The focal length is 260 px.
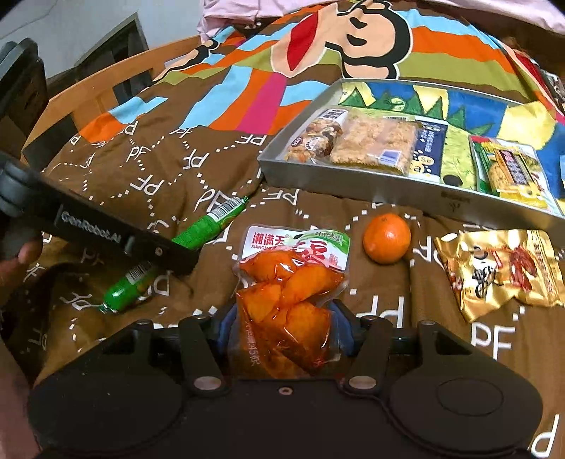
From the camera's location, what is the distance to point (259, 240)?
18.7 cm

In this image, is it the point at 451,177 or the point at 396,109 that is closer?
the point at 451,177

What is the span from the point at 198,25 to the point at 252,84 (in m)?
0.61

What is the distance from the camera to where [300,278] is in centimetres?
13.1

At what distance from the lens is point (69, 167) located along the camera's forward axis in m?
0.27

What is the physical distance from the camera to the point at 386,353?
6.8cm

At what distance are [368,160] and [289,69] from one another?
12.88 inches

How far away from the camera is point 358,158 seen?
217 mm

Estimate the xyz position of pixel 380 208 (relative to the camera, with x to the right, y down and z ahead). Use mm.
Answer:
(77, -28, 206)

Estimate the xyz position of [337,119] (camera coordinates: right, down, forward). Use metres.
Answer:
(0.059, -0.141, 0.277)

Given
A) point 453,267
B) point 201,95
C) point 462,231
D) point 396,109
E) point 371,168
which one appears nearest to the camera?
point 453,267

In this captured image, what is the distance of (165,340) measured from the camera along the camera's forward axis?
0.08 meters

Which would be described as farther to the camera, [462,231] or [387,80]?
[387,80]

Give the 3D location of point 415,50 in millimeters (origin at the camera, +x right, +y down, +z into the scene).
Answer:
(249, -371, 362)

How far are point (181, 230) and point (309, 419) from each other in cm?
19.9

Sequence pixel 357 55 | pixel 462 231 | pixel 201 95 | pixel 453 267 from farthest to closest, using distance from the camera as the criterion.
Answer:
pixel 357 55 > pixel 201 95 > pixel 462 231 > pixel 453 267

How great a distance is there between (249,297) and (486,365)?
10.2 centimetres

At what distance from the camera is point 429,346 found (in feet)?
0.22

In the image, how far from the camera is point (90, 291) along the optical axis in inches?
6.57

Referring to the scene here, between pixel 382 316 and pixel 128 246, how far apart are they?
0.484 feet

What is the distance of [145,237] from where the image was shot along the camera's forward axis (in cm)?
12.9

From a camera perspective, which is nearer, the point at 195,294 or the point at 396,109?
the point at 195,294

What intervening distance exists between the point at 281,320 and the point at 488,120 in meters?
0.39
